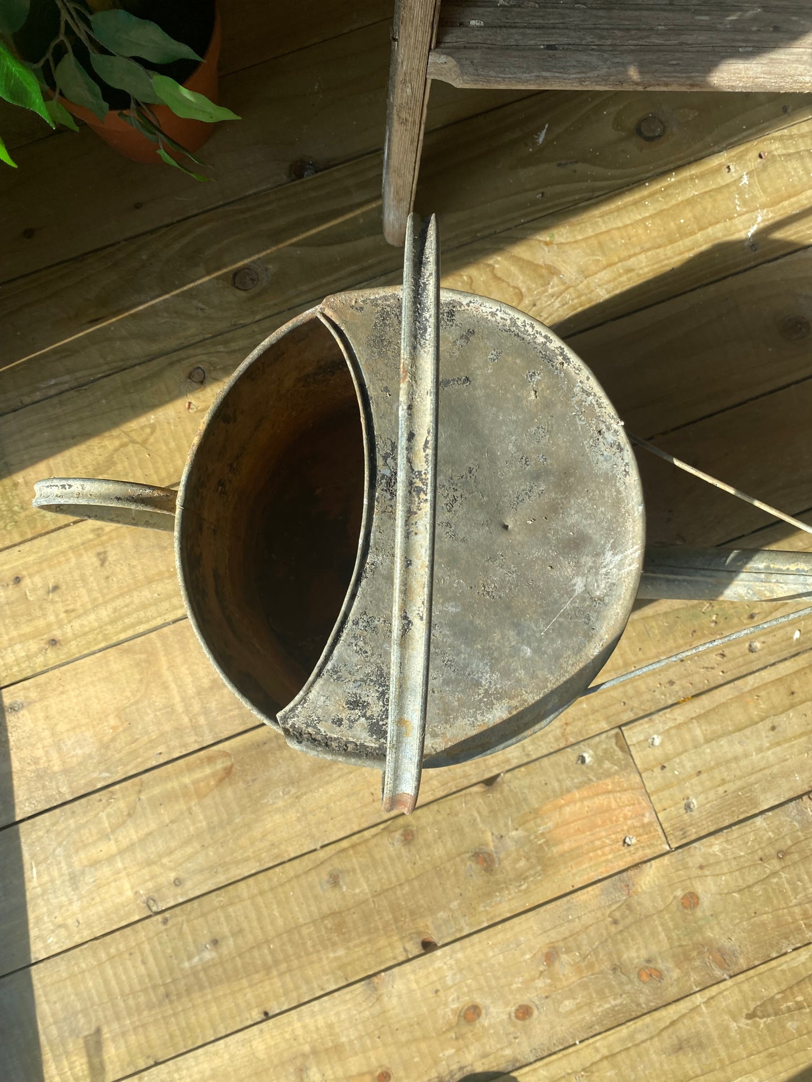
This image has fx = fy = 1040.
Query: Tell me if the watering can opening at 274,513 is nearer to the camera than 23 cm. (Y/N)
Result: N
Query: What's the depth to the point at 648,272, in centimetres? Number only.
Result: 57.9
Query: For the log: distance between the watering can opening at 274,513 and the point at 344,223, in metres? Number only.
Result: 0.171
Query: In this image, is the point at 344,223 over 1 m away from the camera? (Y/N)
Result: N
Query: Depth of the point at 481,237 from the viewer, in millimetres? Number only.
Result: 585
